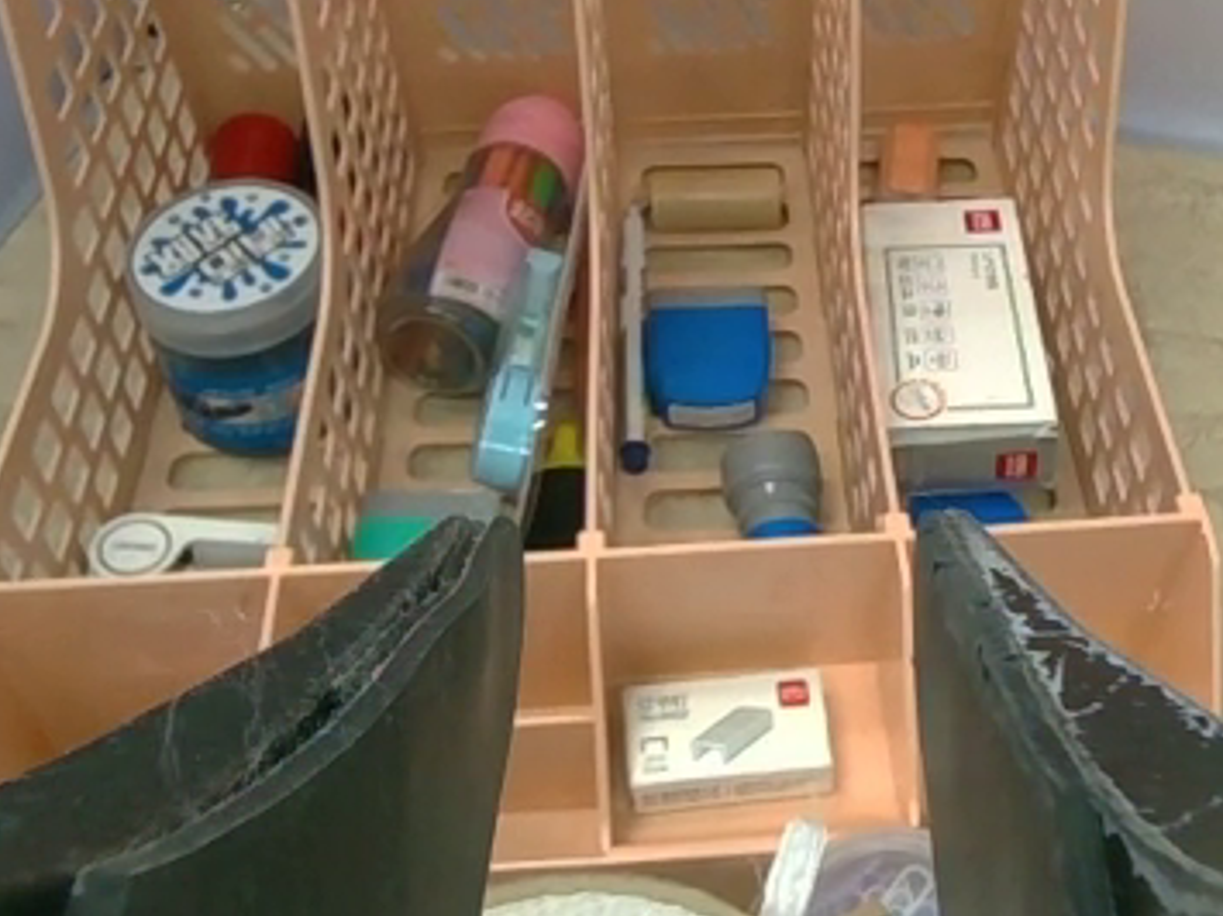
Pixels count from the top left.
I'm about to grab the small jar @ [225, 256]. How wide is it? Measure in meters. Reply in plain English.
My estimate is 0.053 m.
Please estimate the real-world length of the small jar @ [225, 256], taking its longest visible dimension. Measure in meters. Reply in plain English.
0.088 m, roughly.
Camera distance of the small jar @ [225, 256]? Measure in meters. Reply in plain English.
It's roughly 0.470 m from the lens.
